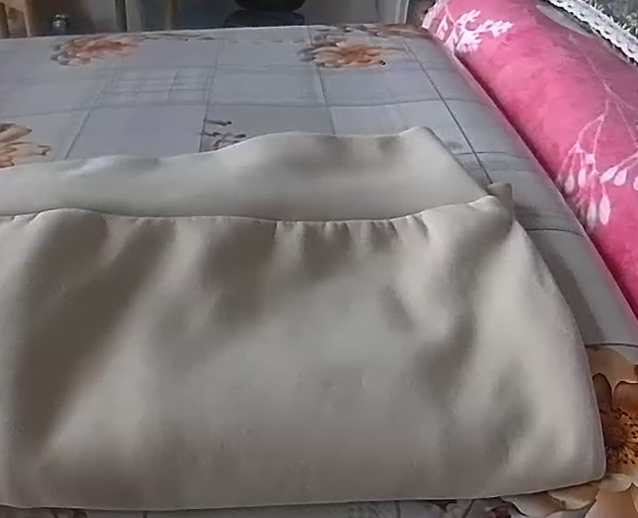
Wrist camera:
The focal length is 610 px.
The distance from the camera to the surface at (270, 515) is 21.7 centimetres.
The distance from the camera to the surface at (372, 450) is 21.4 centimetres.
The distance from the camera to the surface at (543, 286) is 28.5 centimetres.
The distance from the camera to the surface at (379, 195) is 34.1 centimetres.
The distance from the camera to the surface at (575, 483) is 22.4 centimetres.
